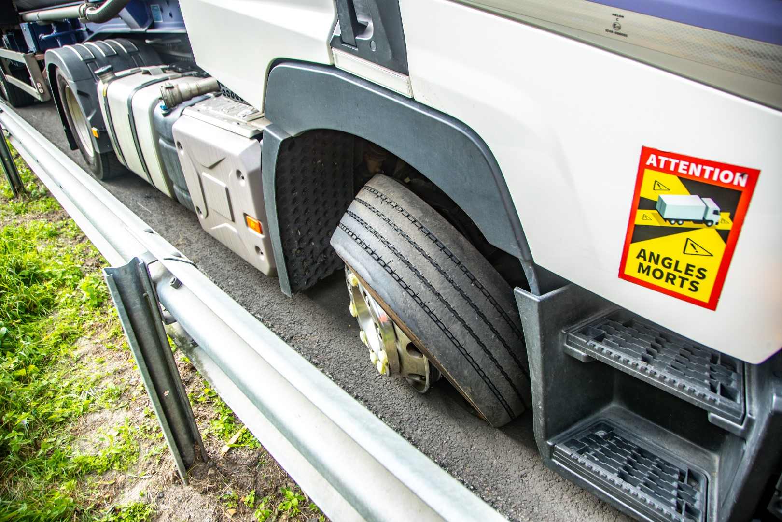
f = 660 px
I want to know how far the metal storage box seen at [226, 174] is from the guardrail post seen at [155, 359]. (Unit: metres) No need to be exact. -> 0.78 m
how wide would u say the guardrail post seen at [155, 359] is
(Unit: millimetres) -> 96 mm
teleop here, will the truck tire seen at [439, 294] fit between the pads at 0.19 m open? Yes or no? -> no
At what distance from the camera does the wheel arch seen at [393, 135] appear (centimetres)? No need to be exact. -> 155 cm
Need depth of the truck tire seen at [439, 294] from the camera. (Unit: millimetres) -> 1618 mm
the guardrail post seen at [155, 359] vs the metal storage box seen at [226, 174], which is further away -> the metal storage box
